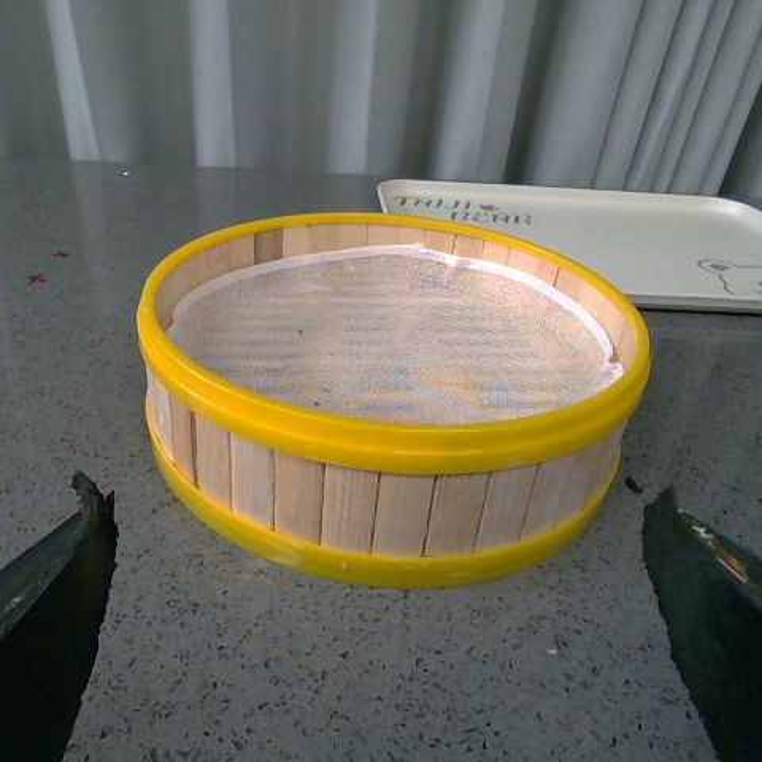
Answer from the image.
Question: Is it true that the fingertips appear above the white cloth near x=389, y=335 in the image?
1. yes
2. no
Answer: 2.

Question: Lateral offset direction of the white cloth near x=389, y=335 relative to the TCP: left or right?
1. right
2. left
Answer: 1.

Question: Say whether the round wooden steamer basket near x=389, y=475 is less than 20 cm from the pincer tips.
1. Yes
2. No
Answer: 1.

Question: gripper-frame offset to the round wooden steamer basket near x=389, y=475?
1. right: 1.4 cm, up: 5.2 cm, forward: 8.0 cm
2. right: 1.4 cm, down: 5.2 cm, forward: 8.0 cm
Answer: 2.

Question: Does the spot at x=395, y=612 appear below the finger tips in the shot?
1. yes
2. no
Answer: 1.

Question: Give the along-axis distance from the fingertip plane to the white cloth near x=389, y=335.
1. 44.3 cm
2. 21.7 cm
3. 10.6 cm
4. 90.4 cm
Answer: 2.

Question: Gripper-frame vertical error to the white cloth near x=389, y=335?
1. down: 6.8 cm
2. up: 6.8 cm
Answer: 1.

